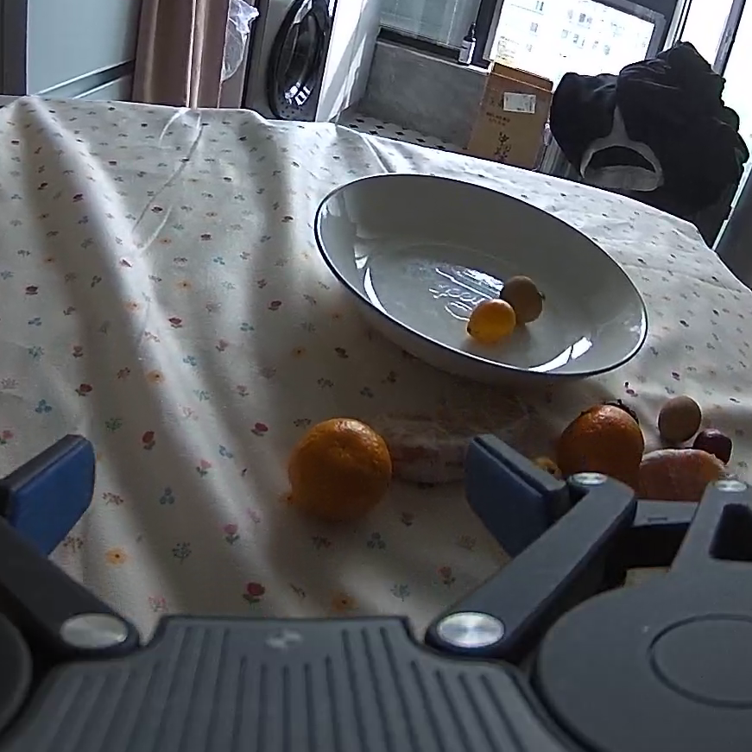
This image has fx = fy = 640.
- Relative to the whole orange seen at (340, 464), does the tan round fruit seen at (522, 296) belong to the foreground or the background of the shot?
- the background
- Which side edge of the image does the tan round fruit seen at (522, 296) manage to be nearer to than the whole orange seen at (340, 464), right or left?
- right
- Suppose the tan round fruit seen at (522, 296) got nudged directly away from the whole orange seen at (340, 464). Would it move to the left or right in the image?
- right
- If a cord tied at the lens exactly reached the tan round fruit seen at (522, 296), would it be too short for the whole orange seen at (340, 464)?
- no
